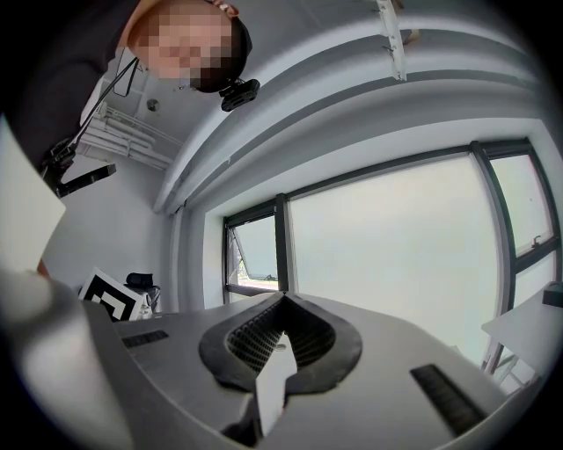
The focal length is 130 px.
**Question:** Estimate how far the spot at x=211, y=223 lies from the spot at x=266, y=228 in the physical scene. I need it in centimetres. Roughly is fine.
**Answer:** 69

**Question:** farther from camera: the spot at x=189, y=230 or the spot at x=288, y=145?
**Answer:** spot at x=189, y=230

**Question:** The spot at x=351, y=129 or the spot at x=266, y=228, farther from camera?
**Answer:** spot at x=266, y=228

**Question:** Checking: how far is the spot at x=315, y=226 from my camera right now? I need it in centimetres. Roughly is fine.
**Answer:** 102

